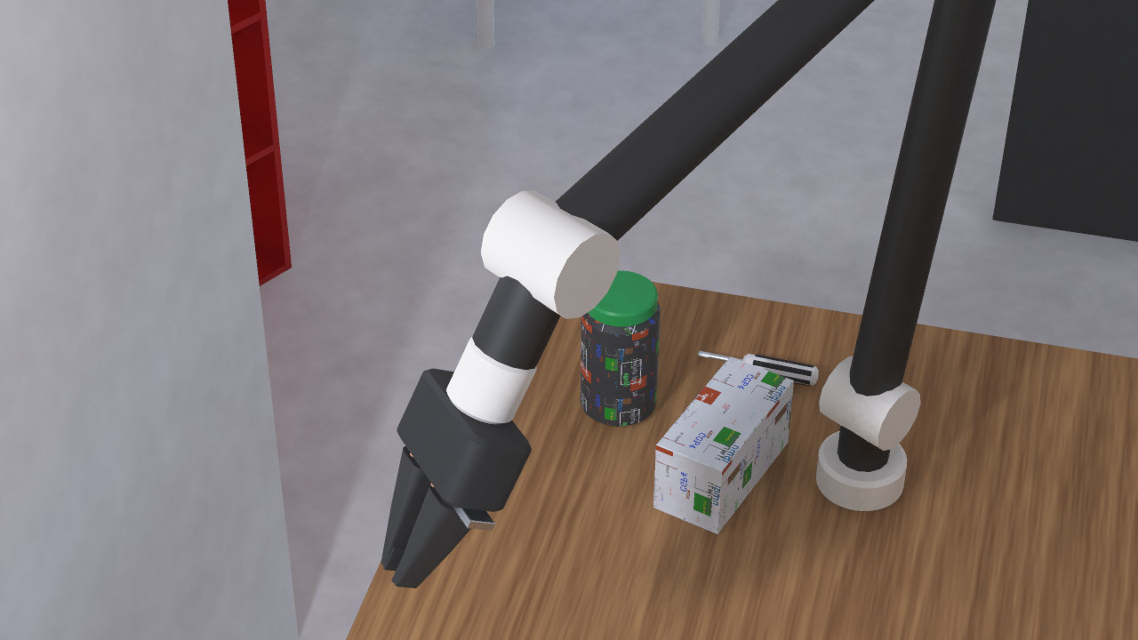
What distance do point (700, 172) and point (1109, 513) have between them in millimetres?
1568

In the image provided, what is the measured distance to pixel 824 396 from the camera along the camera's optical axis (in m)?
1.782

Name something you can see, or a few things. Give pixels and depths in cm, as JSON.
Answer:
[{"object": "screwdriver", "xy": [776, 366], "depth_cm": 194.0}]

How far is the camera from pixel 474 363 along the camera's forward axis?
1.306 meters

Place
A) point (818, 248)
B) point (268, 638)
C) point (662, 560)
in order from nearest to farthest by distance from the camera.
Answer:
point (662, 560) → point (268, 638) → point (818, 248)

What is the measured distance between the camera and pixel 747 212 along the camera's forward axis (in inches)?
127.32

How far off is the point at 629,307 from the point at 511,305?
542mm

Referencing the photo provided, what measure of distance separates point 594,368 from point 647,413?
74 millimetres

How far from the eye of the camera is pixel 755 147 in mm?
3368

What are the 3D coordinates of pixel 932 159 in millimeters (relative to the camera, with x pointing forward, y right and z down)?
(1637, 280, -124)

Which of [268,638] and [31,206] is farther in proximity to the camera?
[268,638]

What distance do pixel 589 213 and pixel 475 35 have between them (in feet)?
7.800

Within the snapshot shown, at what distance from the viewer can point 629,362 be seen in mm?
1847

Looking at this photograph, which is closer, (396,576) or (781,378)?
(396,576)

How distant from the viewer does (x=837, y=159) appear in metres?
3.343

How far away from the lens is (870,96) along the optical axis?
348.2 cm

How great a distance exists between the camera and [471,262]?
3.133 meters

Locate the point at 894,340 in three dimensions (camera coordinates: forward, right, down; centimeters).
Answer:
(172.7, 26.5, 1.6)
